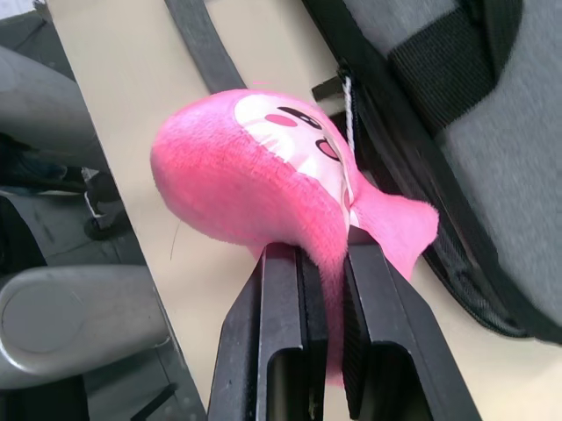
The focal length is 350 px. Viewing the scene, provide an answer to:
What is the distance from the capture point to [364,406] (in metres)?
0.066

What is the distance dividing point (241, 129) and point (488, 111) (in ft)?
0.417

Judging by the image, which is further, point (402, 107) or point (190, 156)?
point (402, 107)

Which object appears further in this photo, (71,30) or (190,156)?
(71,30)

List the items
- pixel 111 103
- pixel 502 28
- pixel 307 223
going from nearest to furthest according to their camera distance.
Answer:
pixel 307 223
pixel 502 28
pixel 111 103

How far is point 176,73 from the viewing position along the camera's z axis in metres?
0.208

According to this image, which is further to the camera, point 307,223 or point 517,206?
point 517,206

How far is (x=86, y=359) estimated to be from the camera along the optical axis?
0.306m

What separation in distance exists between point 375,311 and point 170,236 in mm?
153

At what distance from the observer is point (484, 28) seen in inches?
5.69

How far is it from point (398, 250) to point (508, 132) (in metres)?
0.097

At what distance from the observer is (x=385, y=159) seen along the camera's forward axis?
0.170 meters

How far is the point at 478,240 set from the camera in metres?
0.153

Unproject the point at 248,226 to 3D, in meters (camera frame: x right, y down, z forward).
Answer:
(-0.008, 0.004, 0.081)

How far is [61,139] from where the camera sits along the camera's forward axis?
1.353ft

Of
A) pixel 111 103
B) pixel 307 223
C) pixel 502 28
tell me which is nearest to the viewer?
pixel 307 223

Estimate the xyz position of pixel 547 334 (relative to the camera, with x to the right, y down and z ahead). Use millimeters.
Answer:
(121, 57, 159)

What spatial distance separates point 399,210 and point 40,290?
0.302 meters

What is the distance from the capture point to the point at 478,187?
15.1cm

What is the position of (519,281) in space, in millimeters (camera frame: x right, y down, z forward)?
(105, 32, 153)

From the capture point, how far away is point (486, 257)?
0.154 meters

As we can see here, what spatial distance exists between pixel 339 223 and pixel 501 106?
0.127 m

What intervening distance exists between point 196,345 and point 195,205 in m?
0.129
